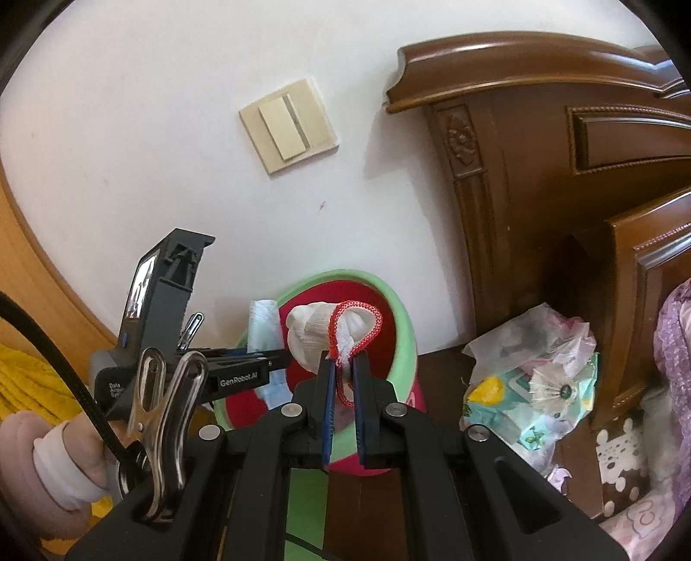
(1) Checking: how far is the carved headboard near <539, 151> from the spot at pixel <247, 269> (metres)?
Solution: 0.403 m
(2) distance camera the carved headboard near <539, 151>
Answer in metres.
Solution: 0.199 m
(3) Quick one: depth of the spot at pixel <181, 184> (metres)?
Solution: 0.272 m
